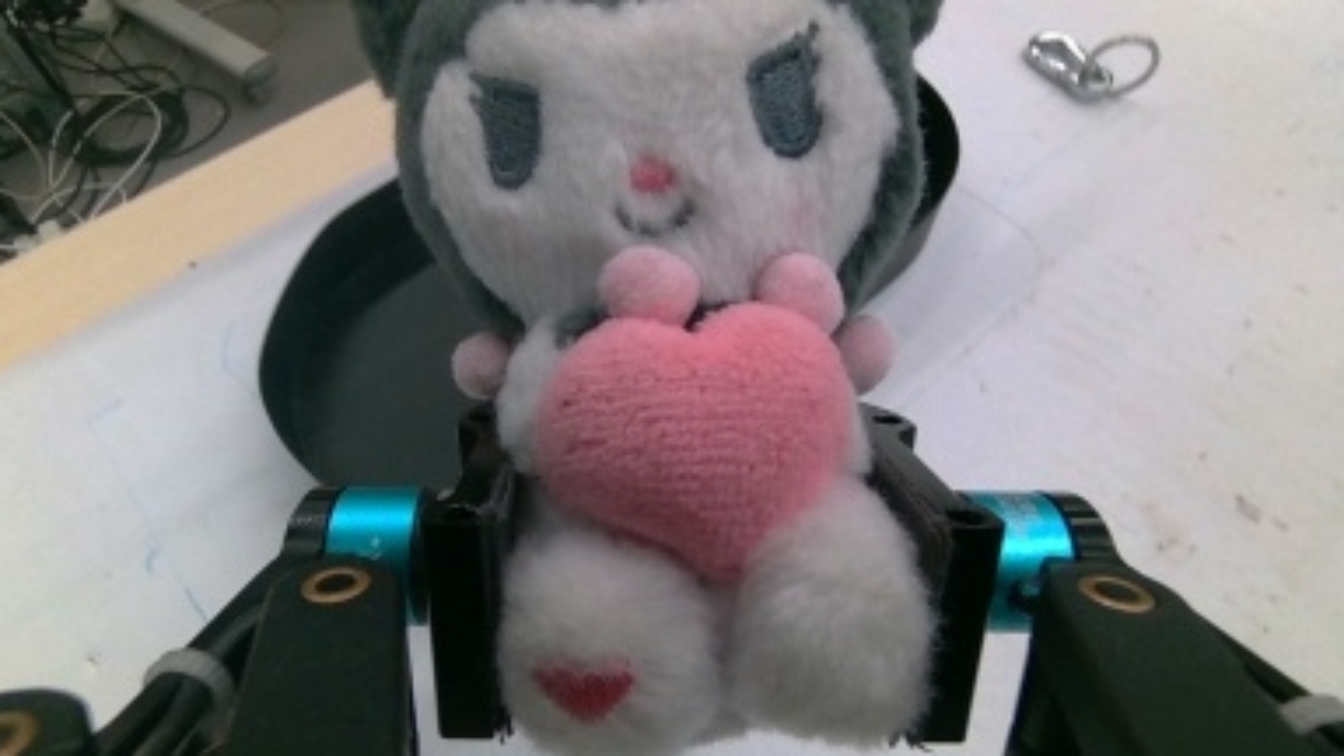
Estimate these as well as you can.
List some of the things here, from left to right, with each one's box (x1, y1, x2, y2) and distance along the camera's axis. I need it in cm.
- black round tray: [259, 80, 959, 486], 28.5 cm
- metal keyring clasp: [1026, 32, 1162, 102], 37.1 cm

